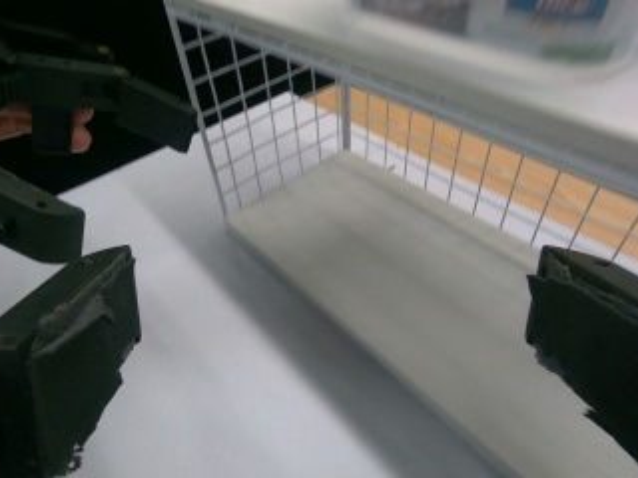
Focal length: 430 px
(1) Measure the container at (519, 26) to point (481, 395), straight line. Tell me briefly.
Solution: Around 20.2 cm, point to point.
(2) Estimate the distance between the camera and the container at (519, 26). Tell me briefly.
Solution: Somewhere near 13.2 cm.
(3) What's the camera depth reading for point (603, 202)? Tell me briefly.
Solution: 41.2 cm, roughly.
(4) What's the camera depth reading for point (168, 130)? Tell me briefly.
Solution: The camera is 21.2 cm from point (168, 130).
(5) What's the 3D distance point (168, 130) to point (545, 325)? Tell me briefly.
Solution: The distance is about 18.7 cm.
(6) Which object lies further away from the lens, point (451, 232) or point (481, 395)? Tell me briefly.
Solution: I think point (451, 232).
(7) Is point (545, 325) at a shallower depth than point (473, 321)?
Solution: yes
